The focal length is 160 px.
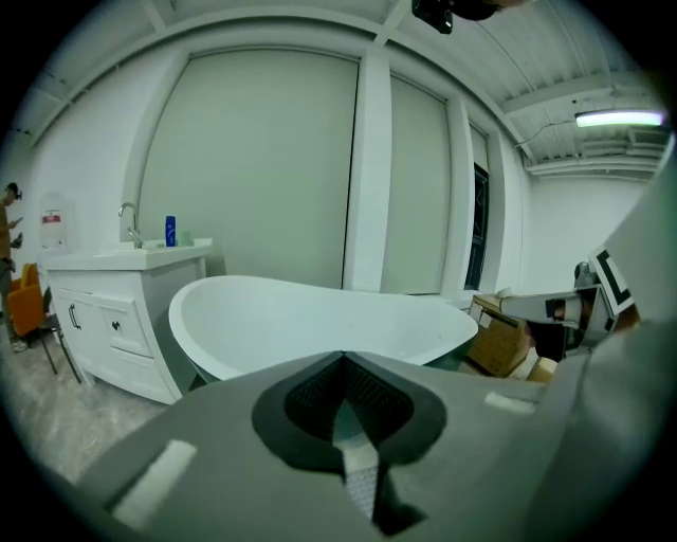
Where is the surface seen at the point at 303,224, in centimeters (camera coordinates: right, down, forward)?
(-23.0, -30.2, 95.3)

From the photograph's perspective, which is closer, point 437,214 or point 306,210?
point 306,210

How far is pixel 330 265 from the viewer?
3.465ft

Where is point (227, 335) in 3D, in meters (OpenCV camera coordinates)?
(-0.388, 0.213, 0.466)

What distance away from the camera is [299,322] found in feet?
2.522

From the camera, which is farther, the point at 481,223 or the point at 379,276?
the point at 481,223

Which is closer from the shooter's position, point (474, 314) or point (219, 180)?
point (219, 180)

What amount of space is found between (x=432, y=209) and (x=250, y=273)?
1443 mm

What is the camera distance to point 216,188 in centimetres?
74.9

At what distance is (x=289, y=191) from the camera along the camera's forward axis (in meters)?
0.885

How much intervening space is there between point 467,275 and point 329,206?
1.838 meters

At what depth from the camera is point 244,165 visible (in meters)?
0.770

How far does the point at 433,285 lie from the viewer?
4.341ft

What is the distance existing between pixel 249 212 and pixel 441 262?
1.548m

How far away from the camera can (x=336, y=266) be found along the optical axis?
1072 mm

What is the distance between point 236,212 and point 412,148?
4.434 ft

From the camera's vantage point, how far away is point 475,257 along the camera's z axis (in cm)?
159.4
